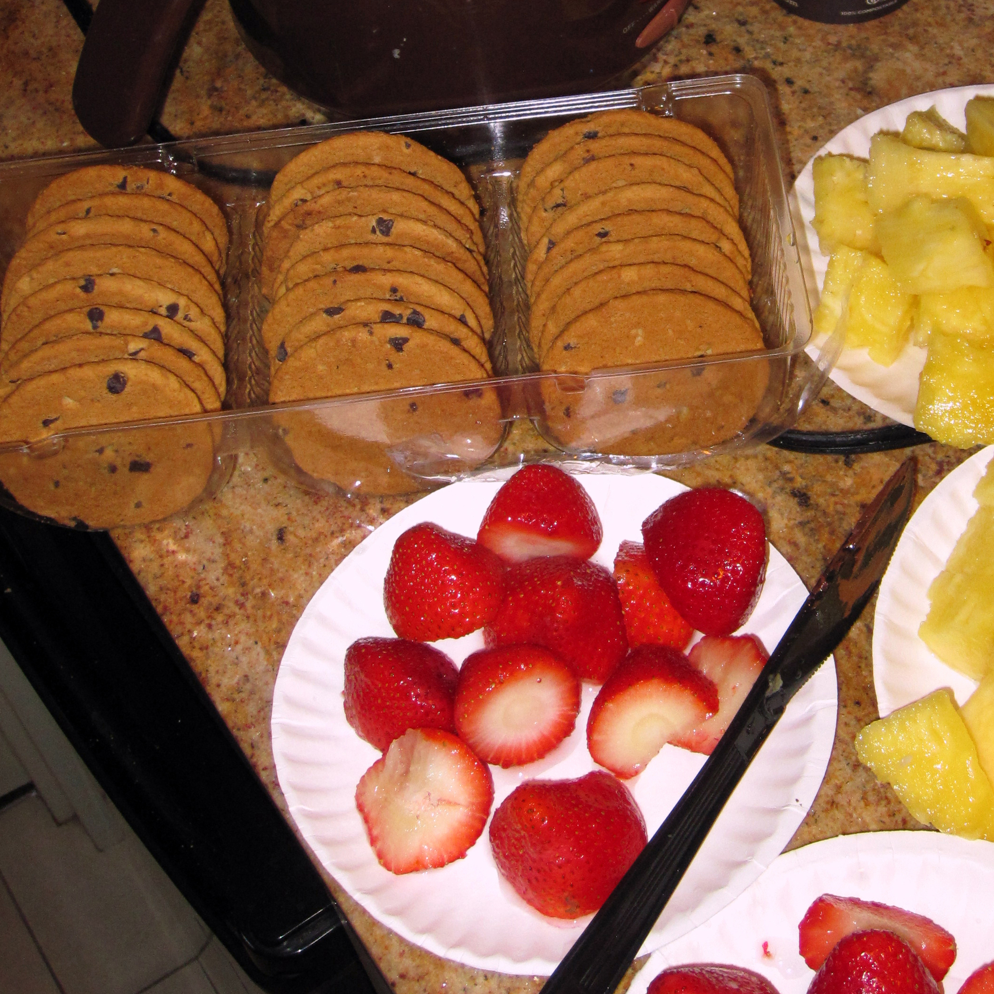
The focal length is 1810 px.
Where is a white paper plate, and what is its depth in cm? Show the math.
Position in the image: (477, 882)
Edge pixels: (273, 735), (823, 775)
Apparent size = sqrt((823 - 273)^2 + (775 - 735)^2) = 551 px
Physical size: about 14.8 cm
Depth = focal length * physical size / apparent size = 1810 * 14.8 / 551 = 48.6 cm
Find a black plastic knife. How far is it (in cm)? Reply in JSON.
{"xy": [713, 784], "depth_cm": 47.7}
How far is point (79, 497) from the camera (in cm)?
53.2
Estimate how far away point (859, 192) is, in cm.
58.2
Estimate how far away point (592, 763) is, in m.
0.494
